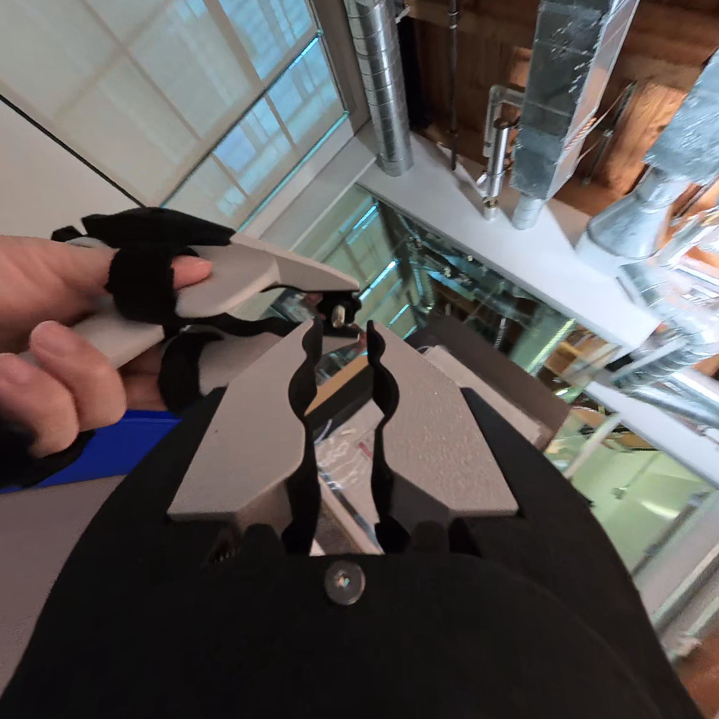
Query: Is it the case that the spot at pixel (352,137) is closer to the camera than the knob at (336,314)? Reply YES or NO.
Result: NO
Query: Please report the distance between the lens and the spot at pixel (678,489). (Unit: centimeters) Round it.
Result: 361 centimeters
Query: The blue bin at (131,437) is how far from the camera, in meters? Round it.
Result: 0.36 meters
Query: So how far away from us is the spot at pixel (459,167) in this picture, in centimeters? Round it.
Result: 321 centimeters
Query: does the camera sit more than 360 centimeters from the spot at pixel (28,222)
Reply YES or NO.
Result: NO
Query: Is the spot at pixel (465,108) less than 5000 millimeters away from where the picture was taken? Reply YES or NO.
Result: YES
